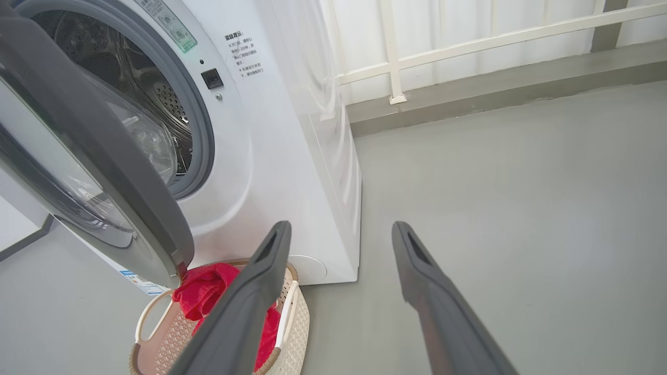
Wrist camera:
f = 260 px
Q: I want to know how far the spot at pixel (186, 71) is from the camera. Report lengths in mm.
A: It's about 337 millimeters away.
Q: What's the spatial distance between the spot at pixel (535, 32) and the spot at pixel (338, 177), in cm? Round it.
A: Looks like 116 centimeters.
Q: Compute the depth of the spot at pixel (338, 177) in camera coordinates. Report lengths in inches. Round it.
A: It's 21 inches away.
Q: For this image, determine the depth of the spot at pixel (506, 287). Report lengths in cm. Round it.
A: 50 centimeters or so.
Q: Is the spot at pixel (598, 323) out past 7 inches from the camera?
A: yes
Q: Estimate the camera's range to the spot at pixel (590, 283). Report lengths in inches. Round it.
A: Its depth is about 18 inches.
